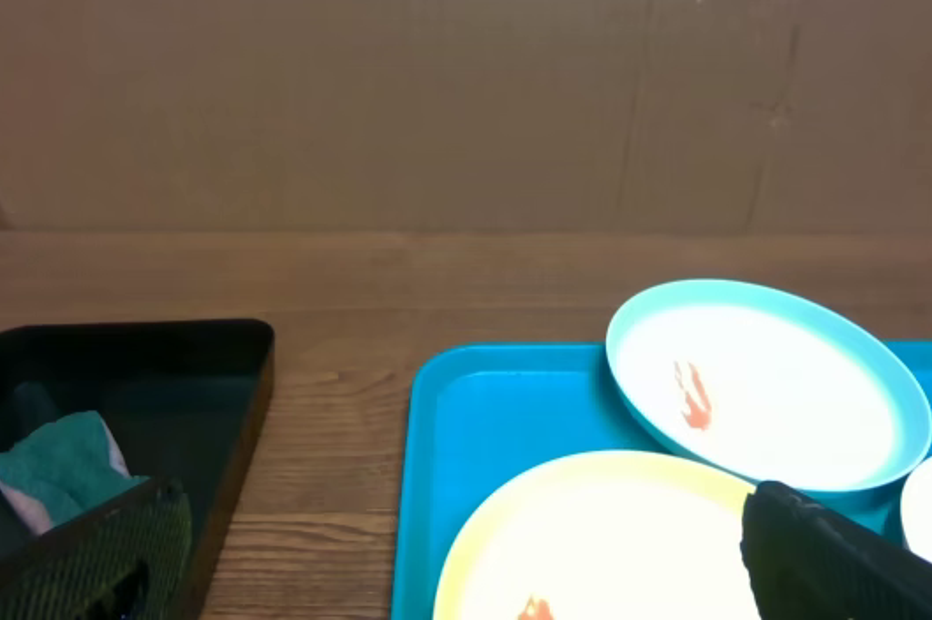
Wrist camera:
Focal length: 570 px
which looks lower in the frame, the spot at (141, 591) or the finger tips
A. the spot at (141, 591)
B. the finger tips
A. the spot at (141, 591)
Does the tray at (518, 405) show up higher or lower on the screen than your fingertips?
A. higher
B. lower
A. higher
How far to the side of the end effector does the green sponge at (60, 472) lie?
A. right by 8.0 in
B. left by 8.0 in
B. left by 8.0 in
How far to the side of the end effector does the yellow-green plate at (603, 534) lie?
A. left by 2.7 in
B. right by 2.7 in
B. right by 2.7 in
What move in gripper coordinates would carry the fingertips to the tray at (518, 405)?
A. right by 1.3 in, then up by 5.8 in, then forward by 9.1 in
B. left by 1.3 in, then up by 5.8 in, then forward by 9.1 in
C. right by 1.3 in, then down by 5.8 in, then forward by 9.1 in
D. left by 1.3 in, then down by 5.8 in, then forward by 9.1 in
C. right by 1.3 in, then down by 5.8 in, then forward by 9.1 in
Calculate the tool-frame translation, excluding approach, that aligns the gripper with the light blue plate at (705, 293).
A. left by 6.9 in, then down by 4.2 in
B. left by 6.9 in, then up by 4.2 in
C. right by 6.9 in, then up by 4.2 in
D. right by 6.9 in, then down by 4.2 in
D. right by 6.9 in, then down by 4.2 in
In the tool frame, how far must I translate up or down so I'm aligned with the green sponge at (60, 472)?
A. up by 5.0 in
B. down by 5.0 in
B. down by 5.0 in
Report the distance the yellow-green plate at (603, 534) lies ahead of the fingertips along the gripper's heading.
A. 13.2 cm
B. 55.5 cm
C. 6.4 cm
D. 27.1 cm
A. 13.2 cm
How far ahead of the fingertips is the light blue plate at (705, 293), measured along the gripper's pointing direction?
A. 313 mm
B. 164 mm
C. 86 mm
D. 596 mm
A. 313 mm
